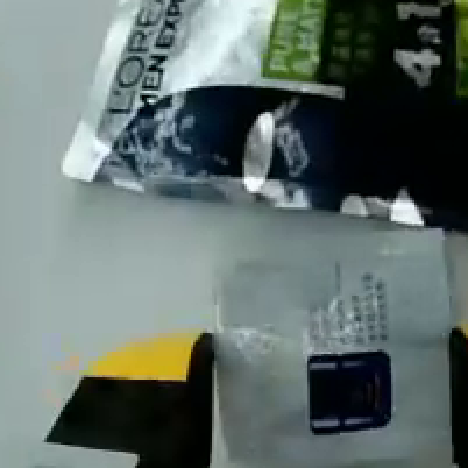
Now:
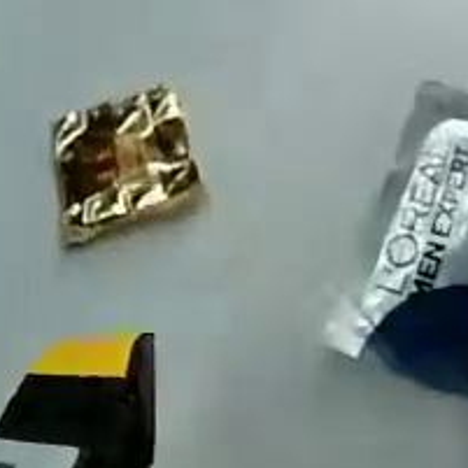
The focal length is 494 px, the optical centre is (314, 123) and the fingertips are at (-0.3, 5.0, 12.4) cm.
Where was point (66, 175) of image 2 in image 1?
out of view
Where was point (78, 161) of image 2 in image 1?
out of view
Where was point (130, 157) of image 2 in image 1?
out of view
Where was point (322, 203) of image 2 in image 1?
[65, 52]
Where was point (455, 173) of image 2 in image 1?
out of view
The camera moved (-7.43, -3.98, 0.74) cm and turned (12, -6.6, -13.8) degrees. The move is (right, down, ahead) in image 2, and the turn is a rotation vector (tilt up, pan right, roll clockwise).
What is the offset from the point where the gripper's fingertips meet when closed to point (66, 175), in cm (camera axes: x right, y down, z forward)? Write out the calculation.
Same point in image 1: out of view, so can't triangulate
Estimated depth ≈ 18.6 cm
Right of the camera ≈ -10.3 cm
Down from the camera ≈ 2.2 cm
From the fingertips = (right, down, depth) - fingertips = (-10.3, 2.2, 18.6) - (-0.3, 5.0, 12.4) = (-10.0, -2.8, 6.2) cm
Would the fingertips close on that exact spot? no
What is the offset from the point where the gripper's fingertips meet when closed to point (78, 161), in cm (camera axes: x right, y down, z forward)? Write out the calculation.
Same point in image 1: out of view, so can't triangulate
Estimated depth ≈ 19.0 cm
Right of the camera ≈ -9.9 cm
Down from the camera ≈ 1.6 cm
From the fingertips = (right, down, depth) - fingertips = (-9.9, 1.6, 19.0) - (-0.3, 5.0, 12.4) = (-9.6, -3.4, 6.6) cm
Would the fingertips close on that exact spot? no
